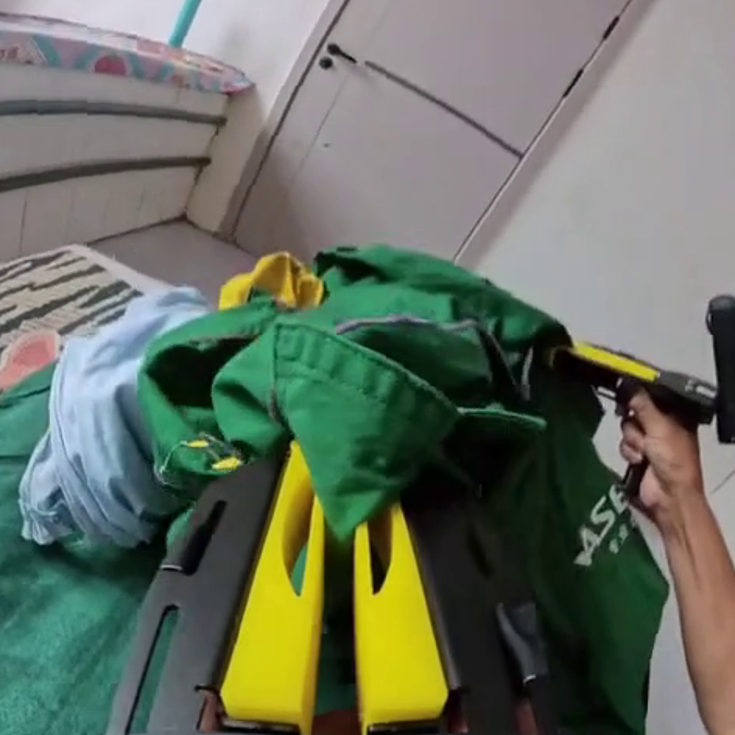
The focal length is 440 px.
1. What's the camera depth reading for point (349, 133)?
2.27 meters
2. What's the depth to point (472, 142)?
2.19 meters
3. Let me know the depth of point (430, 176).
2.32 meters
